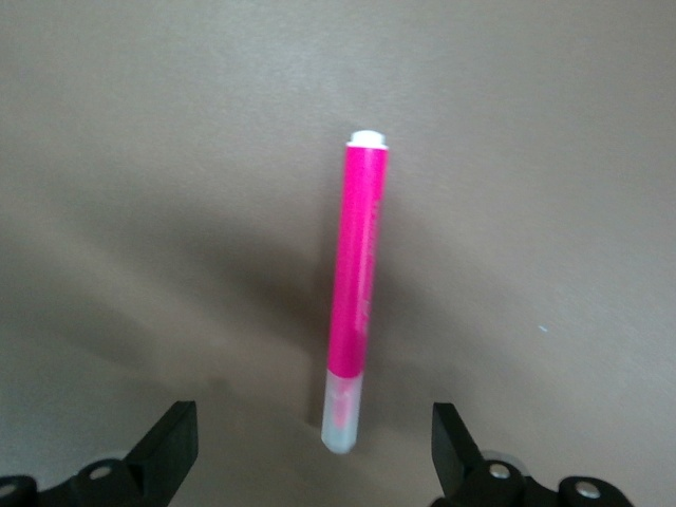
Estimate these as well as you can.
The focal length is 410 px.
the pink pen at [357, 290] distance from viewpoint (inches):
6
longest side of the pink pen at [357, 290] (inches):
5
